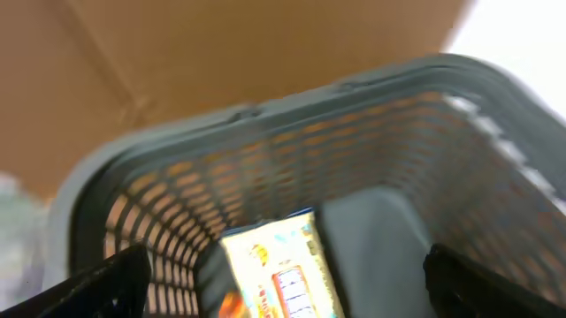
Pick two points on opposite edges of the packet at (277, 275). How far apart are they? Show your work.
Real size: about 11.4 cm
Endpoints: (238, 287), (325, 262)
Apparent size = sqrt((325 - 238)^2 + (287 - 262)^2) = 91 px
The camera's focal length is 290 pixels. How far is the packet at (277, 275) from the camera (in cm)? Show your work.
Distance from the camera = focal length * real size / apparent size = 290 * 11.4 / 91 = 36.3 cm
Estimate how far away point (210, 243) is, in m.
0.434
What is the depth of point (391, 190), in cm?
47.4
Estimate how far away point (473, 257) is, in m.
0.361
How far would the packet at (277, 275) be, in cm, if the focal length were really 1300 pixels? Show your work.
Distance from the camera = focal length * real size / apparent size = 1300 * 11.4 / 91 = 162.9 cm
